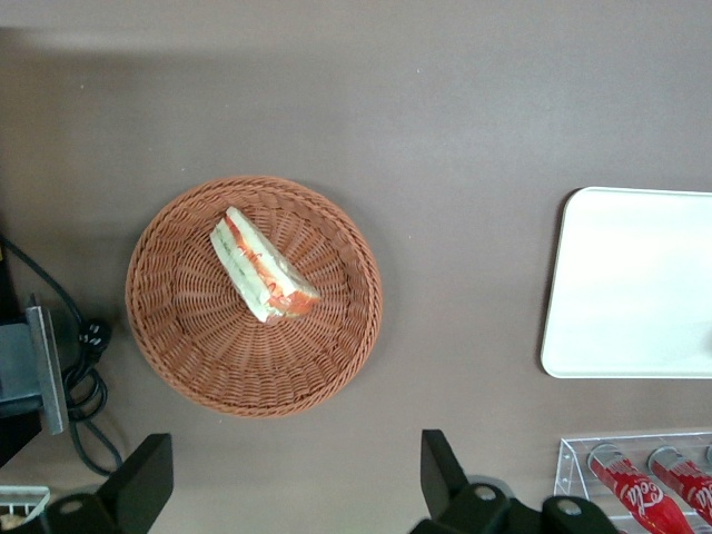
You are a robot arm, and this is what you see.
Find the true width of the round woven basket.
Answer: 291 mm
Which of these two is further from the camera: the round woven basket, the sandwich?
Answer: the round woven basket
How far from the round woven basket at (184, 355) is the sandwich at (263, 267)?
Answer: 176 mm
